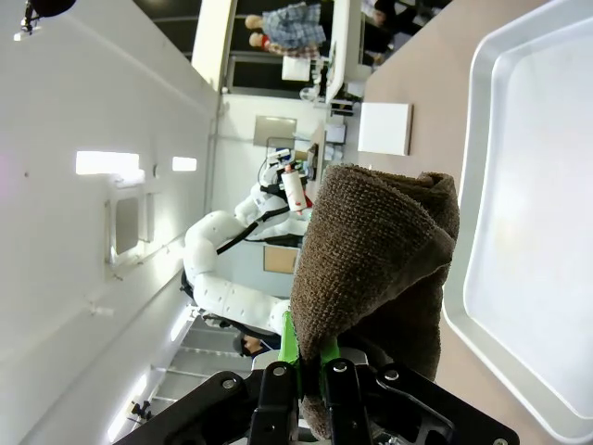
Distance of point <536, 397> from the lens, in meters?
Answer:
0.22 meters from the camera.
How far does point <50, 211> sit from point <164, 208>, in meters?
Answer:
Roughly 2.21 meters in a straight line.
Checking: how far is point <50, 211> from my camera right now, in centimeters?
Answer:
Roughly 190 centimeters from the viewpoint.
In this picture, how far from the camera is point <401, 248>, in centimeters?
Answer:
It's 12 centimeters away.
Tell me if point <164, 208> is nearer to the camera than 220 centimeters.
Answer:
no
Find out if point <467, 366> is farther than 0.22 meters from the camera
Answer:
yes
